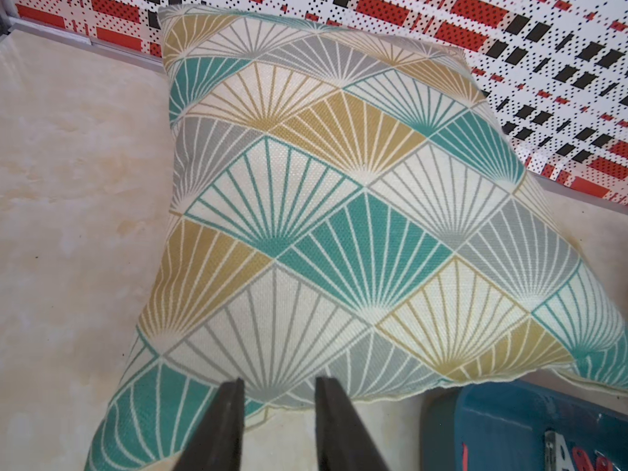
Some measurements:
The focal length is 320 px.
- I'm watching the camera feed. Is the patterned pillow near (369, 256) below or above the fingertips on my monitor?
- above
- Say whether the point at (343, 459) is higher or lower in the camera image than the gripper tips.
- lower
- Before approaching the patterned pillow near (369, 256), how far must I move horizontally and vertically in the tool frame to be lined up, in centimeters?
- right 5.8 cm / down 2.4 cm
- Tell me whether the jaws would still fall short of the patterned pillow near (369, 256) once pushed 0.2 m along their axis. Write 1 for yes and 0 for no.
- 0
